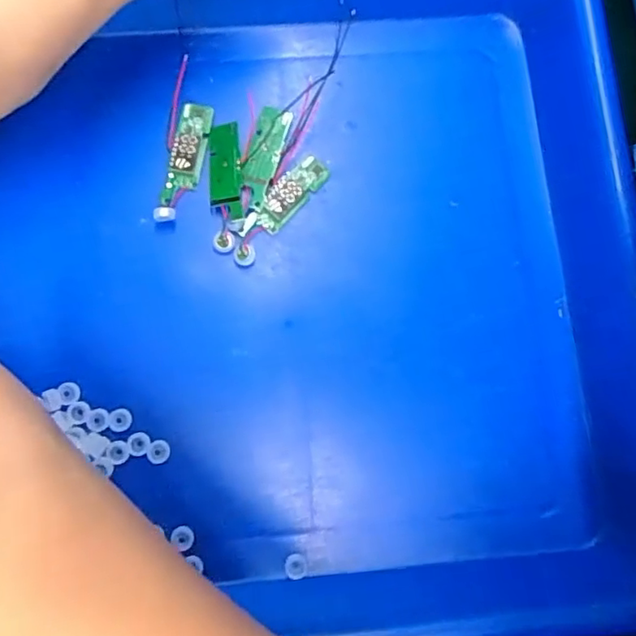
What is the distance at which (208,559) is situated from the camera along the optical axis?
0.204 meters

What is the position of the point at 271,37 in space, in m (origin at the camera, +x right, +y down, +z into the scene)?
(-0.019, -0.115, 0.231)

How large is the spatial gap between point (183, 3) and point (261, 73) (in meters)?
0.040

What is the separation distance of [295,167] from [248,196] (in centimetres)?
2.2

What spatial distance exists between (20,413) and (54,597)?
0.042 meters

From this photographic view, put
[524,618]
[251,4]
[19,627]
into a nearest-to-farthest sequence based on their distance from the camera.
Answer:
[19,627]
[524,618]
[251,4]

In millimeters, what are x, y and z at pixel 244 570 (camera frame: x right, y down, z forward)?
(-26, 86, 203)

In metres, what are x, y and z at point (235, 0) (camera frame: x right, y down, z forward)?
(-0.033, -0.125, 0.219)

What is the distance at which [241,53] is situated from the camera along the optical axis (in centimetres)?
23.0

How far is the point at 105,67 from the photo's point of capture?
0.217 metres

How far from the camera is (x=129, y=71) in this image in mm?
220

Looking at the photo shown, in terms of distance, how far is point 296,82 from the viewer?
0.230m

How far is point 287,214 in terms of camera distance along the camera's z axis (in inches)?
8.58

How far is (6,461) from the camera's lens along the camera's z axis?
5.07 inches

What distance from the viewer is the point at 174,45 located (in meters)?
0.223

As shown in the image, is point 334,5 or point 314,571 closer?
point 314,571

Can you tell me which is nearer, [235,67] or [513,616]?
[513,616]

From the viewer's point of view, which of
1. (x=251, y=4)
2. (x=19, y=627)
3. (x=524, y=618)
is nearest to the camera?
(x=19, y=627)

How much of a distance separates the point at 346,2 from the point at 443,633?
0.751 feet

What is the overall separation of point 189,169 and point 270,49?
6.4 cm

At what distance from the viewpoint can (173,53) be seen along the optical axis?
223 millimetres

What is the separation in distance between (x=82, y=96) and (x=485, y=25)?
0.542ft

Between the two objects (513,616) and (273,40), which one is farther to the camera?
(273,40)
